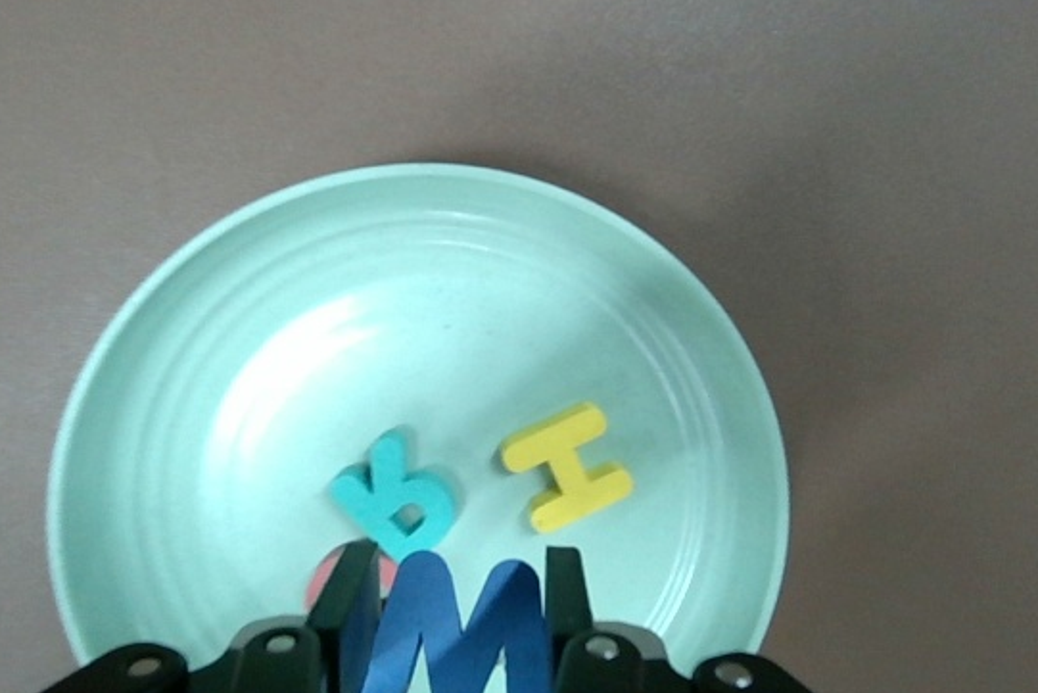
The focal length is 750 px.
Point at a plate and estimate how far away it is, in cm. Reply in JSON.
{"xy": [448, 302], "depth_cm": 21.7}
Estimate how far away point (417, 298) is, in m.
0.216
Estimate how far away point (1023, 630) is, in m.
0.252
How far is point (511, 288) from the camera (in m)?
0.217
